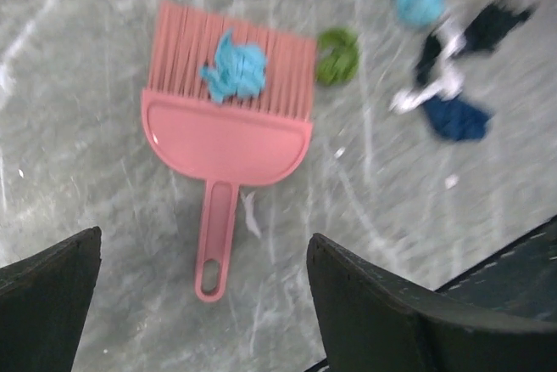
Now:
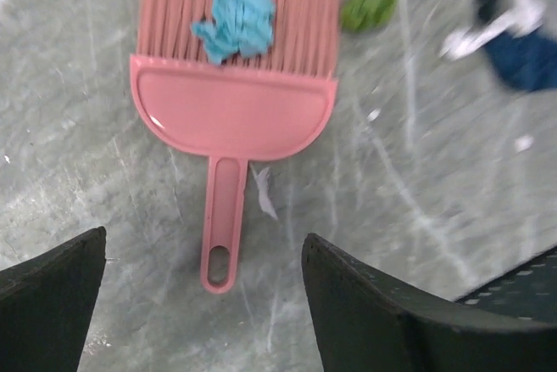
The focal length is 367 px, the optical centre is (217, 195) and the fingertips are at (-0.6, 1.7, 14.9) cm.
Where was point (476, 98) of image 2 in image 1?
[416, 143]
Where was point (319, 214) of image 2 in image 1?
[295, 233]
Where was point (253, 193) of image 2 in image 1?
[241, 213]
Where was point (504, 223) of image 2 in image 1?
[439, 246]
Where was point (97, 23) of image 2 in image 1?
[113, 59]
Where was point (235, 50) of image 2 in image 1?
[233, 92]
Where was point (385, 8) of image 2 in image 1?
[350, 69]
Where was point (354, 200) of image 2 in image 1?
[324, 222]
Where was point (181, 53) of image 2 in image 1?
[186, 90]
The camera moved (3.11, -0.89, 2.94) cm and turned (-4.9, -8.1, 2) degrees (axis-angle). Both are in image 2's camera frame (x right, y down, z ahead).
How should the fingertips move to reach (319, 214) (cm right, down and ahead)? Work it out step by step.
Match in image 1: (295, 233)
Lens distortion: small
Corrected for the turn = (295, 233) rotated by (4.9, 8.1, -2) degrees = (352, 199)
Disparity in x = 352 − 319 = 33 px
Pixels from centre = 352 − 217 = 135 px
Depth = (focal length × move right − pixels from centre × move ahead) ÷ disparity = (367 × 3.11 − 135 × 2.94) ÷ 33 = (1141.37 − 396.9) ÷ 33 = 744.47 ÷ 33 = 22.6 cm
Right of the camera = (x − centre x) × depth ÷ focal length = (319 − 217) × 22.6 ÷ 367 = 6.3 cm
Down from the camera = (y − centre y) × depth ÷ focal length = (214 − 195) × 22.6 ÷ 367 = 1.2 cm
From the fingertips = (right, down, depth) − fingertips = (6.3, 1.2, 22.6) − (-0.6, 1.7, 14.9) = (6.9, -0.5, 7.7) cm
Between the fingers? no
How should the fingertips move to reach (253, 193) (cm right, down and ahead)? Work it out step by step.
Match in image 1: (241, 213)
Lens distortion: small
Corrected for the turn = (241, 213) rotated by (4.9, 8.1, -2) degrees = (294, 180)
Disparity in x = 294 − 253 = 41 px
Pixels from centre = 294 − 217 = 77 px
Depth = (focal length × move right − pixels from centre × move ahead) ÷ disparity = (367 × 3.11 − 77 × 2.94) ÷ 41 = (1141.37 − 226.38) ÷ 41 = 914.99 ÷ 41 = 22.3 cm
Right of the camera = (x − centre x) × depth ÷ focal length = (253 − 217) × 22.3 ÷ 367 = 2.2 cm
Down from the camera = (y − centre y) × depth ÷ focal length = (193 − 195) × 22.3 ÷ 367 = -0.1 cm
From the fingertips = (right, down, depth) − fingertips = (2.2, -0.1, 22.3) − (-0.6, 1.7, 14.9) = (2.8, -1.8, 7.4) cm
Between the fingers? no
